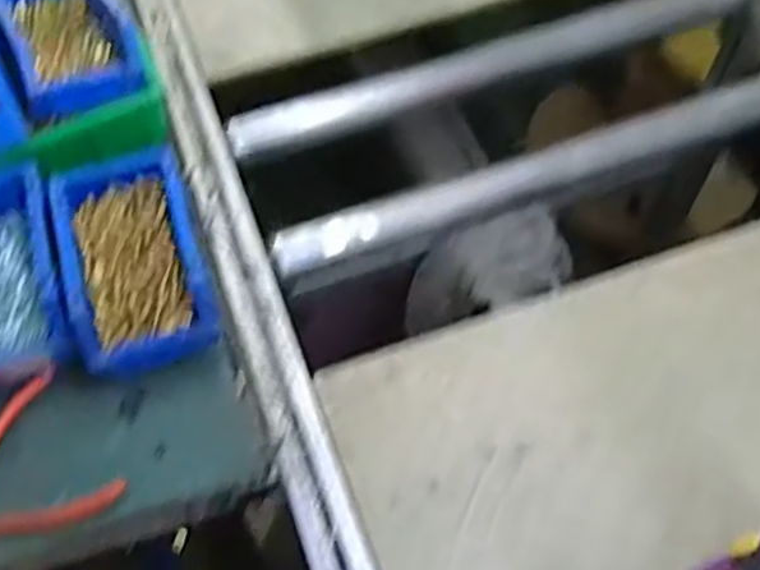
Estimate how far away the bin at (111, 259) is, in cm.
65.9
